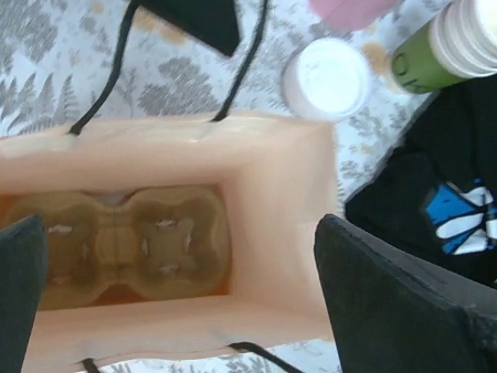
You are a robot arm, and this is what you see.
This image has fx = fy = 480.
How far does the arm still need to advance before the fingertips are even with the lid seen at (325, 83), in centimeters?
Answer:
around 33 centimeters
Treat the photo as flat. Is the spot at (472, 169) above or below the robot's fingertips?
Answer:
above
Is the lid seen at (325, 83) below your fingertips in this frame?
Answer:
no
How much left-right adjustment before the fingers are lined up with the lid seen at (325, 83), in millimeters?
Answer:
right by 159 millimeters
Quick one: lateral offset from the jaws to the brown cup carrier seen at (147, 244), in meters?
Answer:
left by 0.03 meters
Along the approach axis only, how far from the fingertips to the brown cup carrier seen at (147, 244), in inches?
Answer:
around 6 inches
